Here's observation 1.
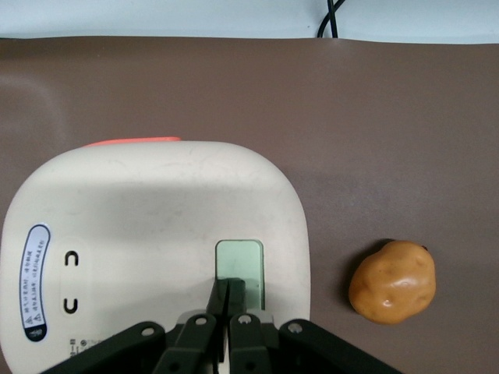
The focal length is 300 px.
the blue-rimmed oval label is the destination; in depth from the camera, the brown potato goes closer
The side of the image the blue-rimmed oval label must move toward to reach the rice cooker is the right.
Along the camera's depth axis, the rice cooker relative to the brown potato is closer.
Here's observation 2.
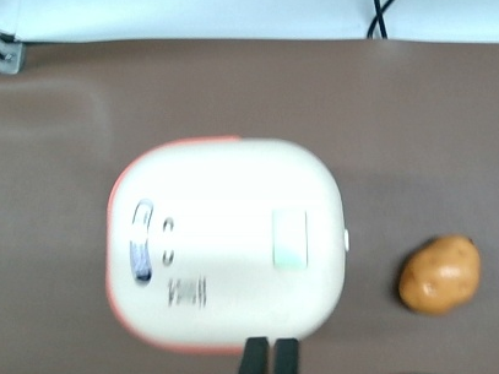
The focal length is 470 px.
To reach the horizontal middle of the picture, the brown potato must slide left.
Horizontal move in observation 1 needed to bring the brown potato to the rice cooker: left.
